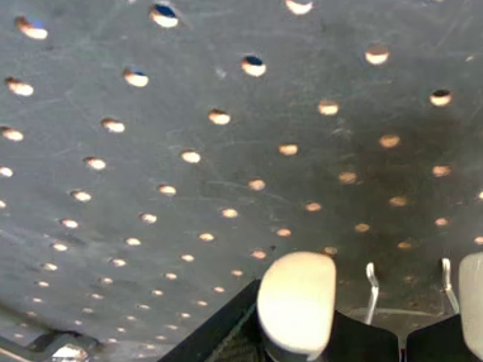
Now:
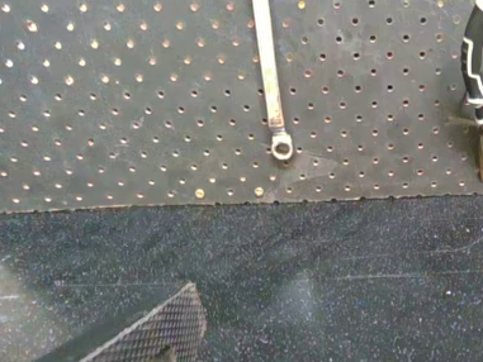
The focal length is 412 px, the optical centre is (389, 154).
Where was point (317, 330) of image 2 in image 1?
out of view
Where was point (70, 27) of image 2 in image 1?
out of view
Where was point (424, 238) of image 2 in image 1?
out of view
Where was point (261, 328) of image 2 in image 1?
out of view
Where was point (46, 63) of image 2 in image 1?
out of view
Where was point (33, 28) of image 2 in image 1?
out of view
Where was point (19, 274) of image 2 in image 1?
out of view
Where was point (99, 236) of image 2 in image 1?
out of view
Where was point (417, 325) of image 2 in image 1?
out of view
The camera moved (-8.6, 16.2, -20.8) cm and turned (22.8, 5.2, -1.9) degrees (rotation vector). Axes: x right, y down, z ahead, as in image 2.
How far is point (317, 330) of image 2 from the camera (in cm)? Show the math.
Same point in image 1: out of view, so can't triangulate
Depth by eye: about 25.9 cm
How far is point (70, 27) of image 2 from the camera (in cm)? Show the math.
Same point in image 1: out of view, so can't triangulate
Depth by eye: about 29.9 cm
